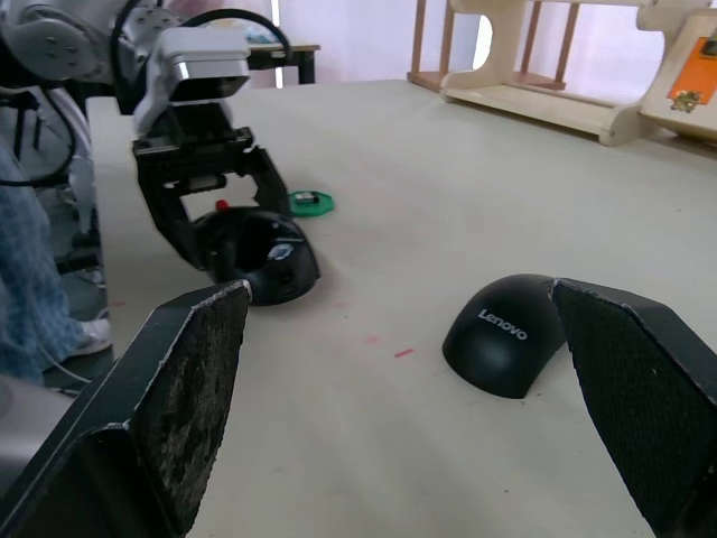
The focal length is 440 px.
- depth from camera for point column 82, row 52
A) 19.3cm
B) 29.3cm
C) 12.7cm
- B
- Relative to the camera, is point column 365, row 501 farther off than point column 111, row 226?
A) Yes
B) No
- B
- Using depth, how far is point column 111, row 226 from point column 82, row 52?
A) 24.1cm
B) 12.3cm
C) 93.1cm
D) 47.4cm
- B
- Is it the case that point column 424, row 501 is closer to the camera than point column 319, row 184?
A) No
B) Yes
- B
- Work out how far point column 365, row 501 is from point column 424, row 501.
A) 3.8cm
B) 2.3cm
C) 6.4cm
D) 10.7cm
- B
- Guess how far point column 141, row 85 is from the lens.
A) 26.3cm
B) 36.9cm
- A
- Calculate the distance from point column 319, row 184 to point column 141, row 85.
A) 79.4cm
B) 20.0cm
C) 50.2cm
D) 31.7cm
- B
